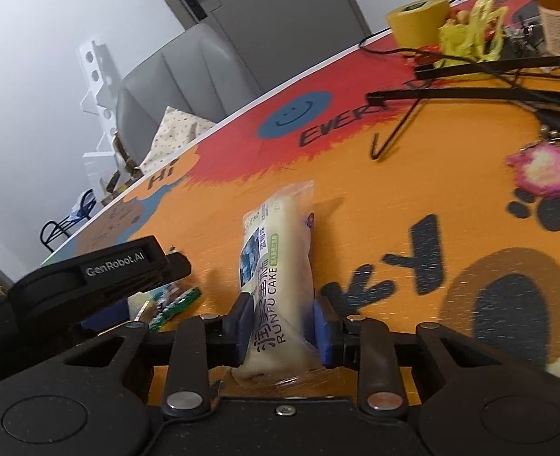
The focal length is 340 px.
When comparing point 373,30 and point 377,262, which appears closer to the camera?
point 377,262

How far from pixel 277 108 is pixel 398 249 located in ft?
0.982

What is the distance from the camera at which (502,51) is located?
22.5 centimetres

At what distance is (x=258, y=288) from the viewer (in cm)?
14.1

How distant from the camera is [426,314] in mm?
146

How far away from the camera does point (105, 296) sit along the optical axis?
0.142 metres

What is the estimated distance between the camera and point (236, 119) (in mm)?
483

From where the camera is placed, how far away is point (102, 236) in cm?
45.8

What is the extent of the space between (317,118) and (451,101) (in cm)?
14.4

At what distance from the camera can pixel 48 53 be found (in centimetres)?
149.2

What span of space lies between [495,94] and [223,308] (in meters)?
0.250

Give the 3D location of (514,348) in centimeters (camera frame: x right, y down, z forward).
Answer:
(9.6, 5.0, 11.1)

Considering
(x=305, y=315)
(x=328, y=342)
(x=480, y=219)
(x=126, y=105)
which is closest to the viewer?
(x=328, y=342)

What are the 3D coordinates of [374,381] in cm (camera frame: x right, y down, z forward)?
(2.0, 3.2, 6.5)

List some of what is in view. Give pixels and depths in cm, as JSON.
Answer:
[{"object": "pink charm", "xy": [544, 170], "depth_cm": 15.1}, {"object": "yellow tape roll", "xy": [418, 19], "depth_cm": 29.5}, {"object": "long white cake packet", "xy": [278, 280], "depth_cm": 13.9}, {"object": "green snack", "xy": [178, 303], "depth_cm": 23.5}]

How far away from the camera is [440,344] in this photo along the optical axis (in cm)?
7.9

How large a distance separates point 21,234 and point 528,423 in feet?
9.976

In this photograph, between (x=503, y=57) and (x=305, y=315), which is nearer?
(x=305, y=315)
